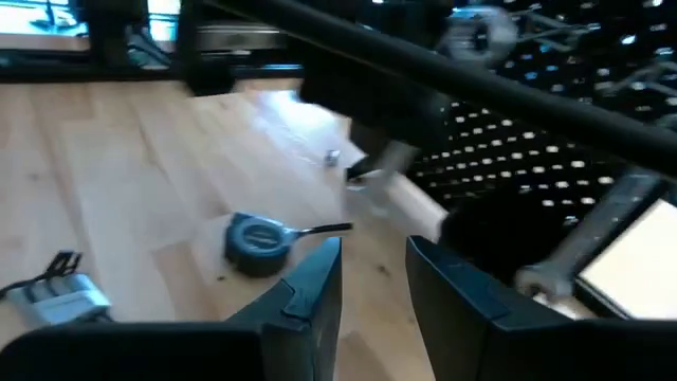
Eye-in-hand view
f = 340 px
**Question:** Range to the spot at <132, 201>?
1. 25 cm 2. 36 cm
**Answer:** 2.

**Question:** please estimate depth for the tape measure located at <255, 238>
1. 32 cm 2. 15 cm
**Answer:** 1.

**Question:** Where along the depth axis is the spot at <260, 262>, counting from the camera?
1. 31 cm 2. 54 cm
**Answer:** 1.

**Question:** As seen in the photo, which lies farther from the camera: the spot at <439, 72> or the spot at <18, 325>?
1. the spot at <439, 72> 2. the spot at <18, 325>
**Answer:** 2.

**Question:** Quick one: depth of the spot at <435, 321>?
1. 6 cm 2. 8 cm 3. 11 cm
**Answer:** 2.

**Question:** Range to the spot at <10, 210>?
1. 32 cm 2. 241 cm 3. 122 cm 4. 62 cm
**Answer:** 1.

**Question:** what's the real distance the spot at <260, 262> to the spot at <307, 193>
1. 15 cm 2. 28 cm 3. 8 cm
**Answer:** 1.

